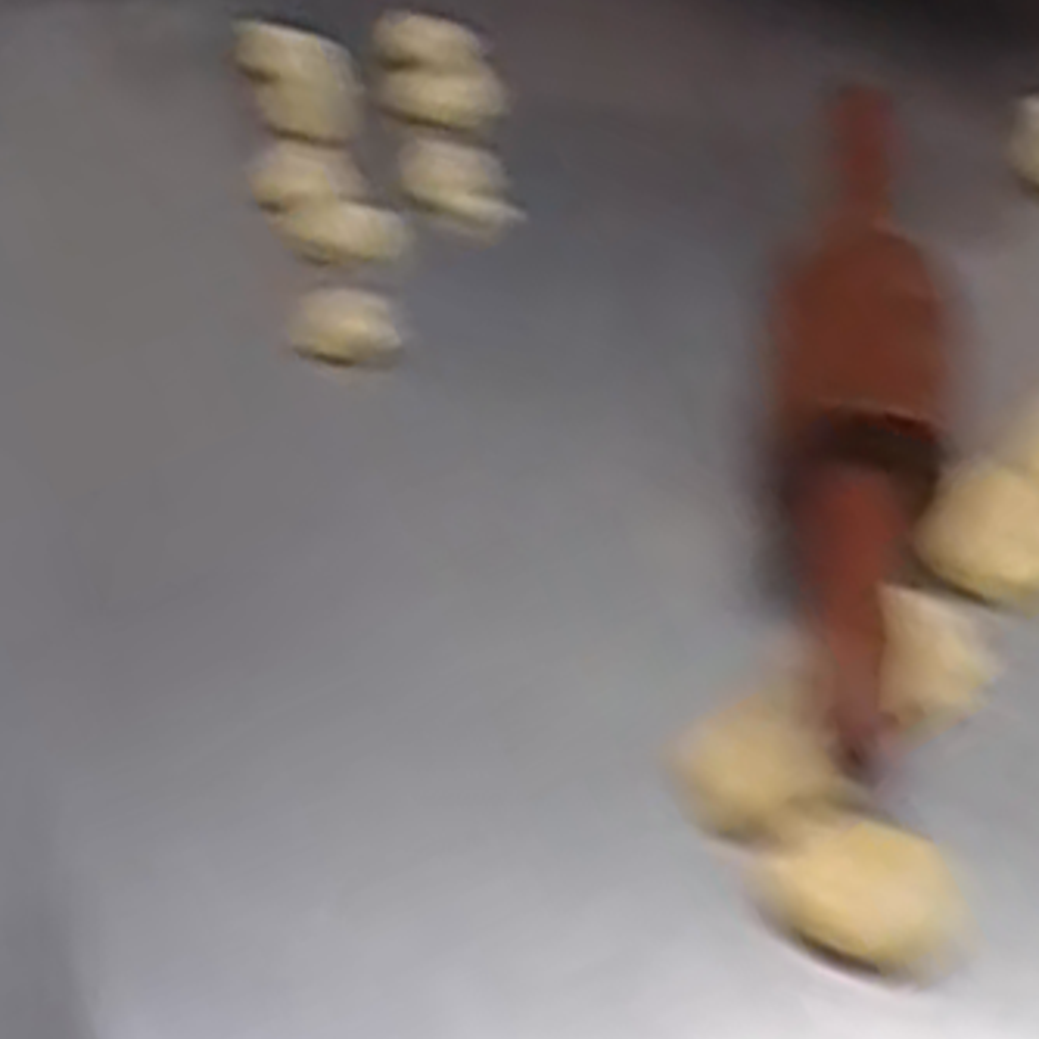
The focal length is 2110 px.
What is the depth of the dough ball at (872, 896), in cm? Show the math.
Edge pixels: (759, 895), (961, 895)
True span ~ 5.1 cm
Span in the image = 961 - 759 = 202 px
Depth = focal length * true span / span in the image = 2110 * 5.1 / 202 = 53.3 cm
